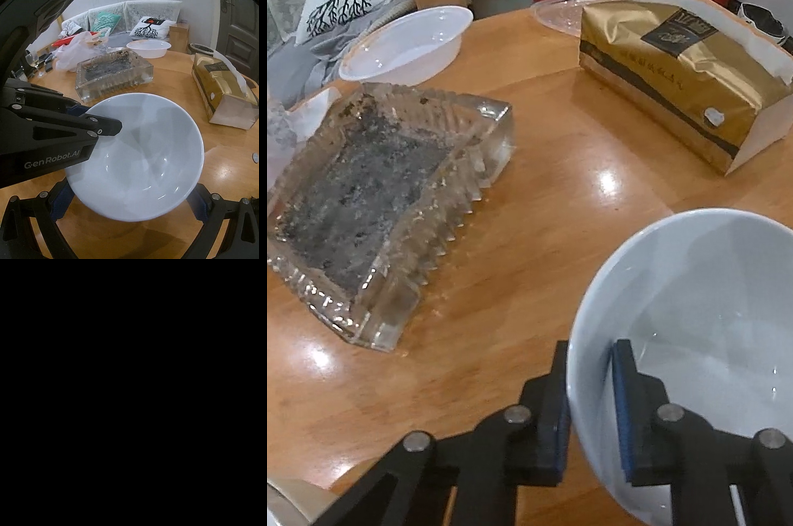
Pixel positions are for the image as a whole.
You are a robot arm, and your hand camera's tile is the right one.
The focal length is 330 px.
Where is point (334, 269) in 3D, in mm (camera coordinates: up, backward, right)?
(-4, -183, -123)

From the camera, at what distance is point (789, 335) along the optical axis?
0.110m

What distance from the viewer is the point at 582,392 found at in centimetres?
9.1

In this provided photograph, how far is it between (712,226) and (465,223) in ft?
0.440

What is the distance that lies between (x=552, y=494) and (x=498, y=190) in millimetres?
169

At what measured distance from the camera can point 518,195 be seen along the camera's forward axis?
0.197 metres

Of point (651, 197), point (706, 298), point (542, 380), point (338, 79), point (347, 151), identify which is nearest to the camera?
point (542, 380)

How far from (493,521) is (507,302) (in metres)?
0.124

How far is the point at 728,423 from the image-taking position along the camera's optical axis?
118 millimetres

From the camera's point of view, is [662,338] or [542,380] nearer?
[542,380]

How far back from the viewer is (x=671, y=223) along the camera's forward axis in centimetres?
10.9

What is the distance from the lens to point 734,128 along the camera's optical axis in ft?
0.491

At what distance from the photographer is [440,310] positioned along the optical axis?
172 millimetres

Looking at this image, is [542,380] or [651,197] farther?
[651,197]

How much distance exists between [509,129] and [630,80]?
96mm

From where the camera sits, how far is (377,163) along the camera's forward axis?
0.710ft

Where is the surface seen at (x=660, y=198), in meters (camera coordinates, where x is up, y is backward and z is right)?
(0.039, -0.184, 0.077)

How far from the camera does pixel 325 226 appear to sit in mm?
200

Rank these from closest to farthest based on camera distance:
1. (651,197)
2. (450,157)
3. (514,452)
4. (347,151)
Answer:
(514,452) → (450,157) → (651,197) → (347,151)

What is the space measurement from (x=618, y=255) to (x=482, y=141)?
10.0cm

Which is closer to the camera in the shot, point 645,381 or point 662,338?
point 645,381

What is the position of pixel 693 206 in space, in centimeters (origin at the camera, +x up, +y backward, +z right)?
(3.4, -17.9, 9.6)

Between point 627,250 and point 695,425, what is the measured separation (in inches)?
2.35
